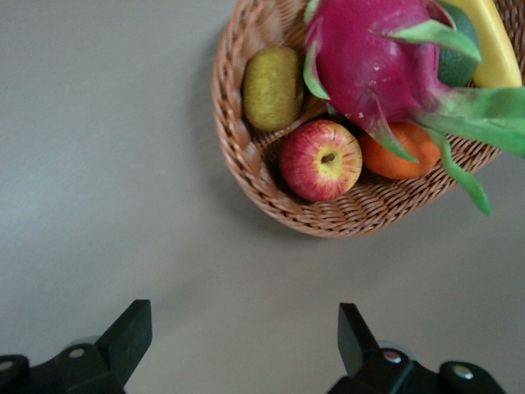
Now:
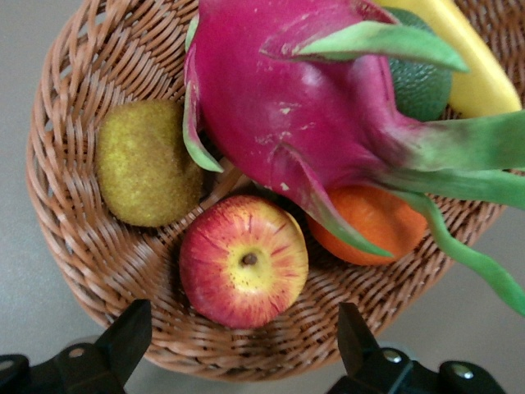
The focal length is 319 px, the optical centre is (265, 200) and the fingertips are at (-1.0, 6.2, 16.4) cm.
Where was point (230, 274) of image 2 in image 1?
[317, 164]
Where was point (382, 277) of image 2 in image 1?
[401, 191]
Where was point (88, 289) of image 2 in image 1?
[234, 158]
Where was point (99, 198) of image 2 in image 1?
[241, 106]
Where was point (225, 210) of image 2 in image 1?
[319, 125]
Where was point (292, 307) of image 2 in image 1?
[339, 201]
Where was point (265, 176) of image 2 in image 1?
[351, 107]
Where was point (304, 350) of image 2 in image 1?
[346, 223]
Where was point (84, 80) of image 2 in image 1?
[249, 30]
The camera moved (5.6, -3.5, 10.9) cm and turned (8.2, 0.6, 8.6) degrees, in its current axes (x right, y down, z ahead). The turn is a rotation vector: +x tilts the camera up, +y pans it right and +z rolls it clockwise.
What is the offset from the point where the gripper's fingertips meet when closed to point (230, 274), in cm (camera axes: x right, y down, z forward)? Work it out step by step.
Match in image 1: (317, 164)
Lens distortion: small
Without the rotation = (317, 164) rotated by (-8.2, -0.6, -8.6) degrees = (311, 203)
Shift in x = 311 - 230 = 81 px
Pixels from centre = 311 - 265 = 46 px
Depth = (focal length · move right - pixels from centre · move ahead) / shift = (319 · 5.6 - 46 · 10.9) / 81 = (1786.4 - 501.4) / 81 = 1285 / 81 = 15.9 cm
Right of the camera = (x - centre x) · depth / focal length = (230 - 265) · 15.9 / 319 = -1.7 cm
Down from the camera = (y - centre y) · depth / focal length = (274 - 200) · 15.9 / 319 = 3.7 cm
From the fingertips = (right, down, depth) - fingertips = (-1.7, 3.7, 15.9) - (-1.0, 6.2, 16.4) = (-0.7, -2.5, -0.5) cm
If I closed now, would that point be between the fingertips? no
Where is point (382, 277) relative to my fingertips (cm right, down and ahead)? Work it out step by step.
Match in image 1: (401, 191)
Lens distortion: small
Without the rotation = (401, 191) rotated by (-8.2, -0.6, -8.6) degrees = (398, 217)
Shift in y = 217 - 277 = -60 px
Pixels from centre = 217 - 200 = 17 px
Depth = (focal length · move down - pixels from centre · move ahead) / shift = (319 · (-3.5) - 17 · 10.9) / (-60) = (-1116.5 - 185.3) / (-60) = -1301.8 / (-60) = 21.7 cm
Right of the camera ≈ 8.1 cm
Down from the camera ≈ 5.3 cm
From the fingertips = (right, down, depth) - fingertips = (8.1, 5.3, 21.7) - (-1.0, 6.2, 16.4) = (9.1, -0.9, 5.3) cm
If I closed now, would that point be between the fingertips? no
